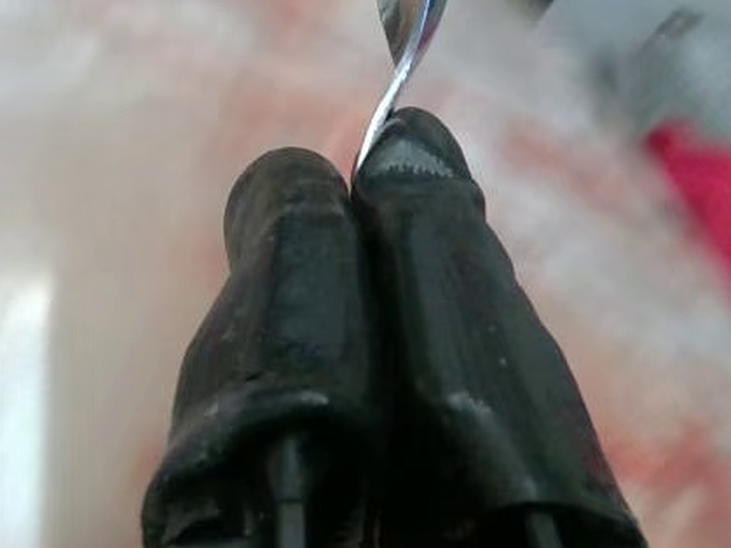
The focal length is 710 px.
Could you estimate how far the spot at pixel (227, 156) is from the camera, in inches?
Its depth is about 9.3 in.
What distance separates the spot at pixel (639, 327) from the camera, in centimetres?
The depth is 27.0 cm.
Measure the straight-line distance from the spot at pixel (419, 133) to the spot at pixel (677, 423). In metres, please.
Best guess: 0.190 m.
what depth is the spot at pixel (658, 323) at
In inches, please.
Looks like 10.9 in.
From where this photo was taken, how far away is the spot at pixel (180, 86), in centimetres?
Close to 25.1 cm.
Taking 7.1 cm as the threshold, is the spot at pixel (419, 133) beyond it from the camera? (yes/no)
yes
